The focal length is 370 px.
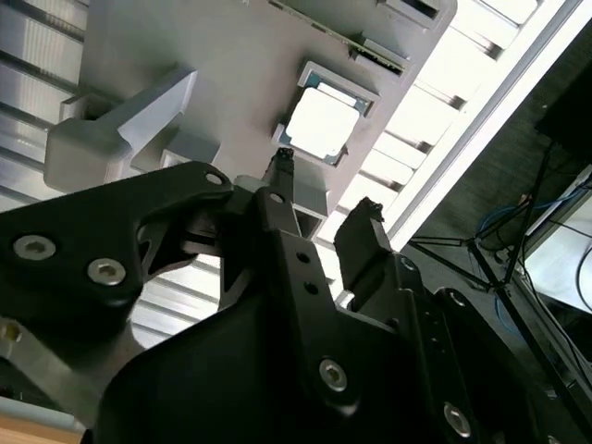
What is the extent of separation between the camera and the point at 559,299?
132.6 cm

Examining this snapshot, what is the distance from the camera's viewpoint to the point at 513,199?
49.91 inches

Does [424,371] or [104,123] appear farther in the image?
[104,123]

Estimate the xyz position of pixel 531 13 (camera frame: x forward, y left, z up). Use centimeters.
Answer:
(24.0, -15.7, 13.7)

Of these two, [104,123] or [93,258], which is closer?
[93,258]

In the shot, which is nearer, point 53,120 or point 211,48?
point 211,48

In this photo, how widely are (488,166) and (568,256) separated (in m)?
0.409

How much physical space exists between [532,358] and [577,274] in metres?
0.650

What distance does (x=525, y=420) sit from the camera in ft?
0.258

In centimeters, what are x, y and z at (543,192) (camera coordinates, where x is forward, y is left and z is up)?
(119.1, -81.6, 9.0)

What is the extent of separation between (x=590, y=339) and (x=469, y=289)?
2.092 feet

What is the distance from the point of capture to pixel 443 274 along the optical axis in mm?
1452

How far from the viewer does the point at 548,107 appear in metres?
1.087

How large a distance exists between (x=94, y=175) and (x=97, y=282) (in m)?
0.101

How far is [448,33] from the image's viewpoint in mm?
246

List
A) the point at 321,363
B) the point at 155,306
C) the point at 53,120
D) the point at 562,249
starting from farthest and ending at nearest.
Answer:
the point at 562,249 > the point at 155,306 > the point at 53,120 > the point at 321,363

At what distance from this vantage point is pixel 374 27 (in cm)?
24.0

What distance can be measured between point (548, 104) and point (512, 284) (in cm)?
54.7

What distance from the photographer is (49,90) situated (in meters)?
0.274

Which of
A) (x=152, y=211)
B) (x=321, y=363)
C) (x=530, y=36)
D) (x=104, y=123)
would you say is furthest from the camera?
(x=530, y=36)

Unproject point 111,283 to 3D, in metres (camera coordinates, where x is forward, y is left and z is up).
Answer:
(0.065, 0.032, -0.011)

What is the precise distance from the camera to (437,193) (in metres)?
0.315

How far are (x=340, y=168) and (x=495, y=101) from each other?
4.91 inches
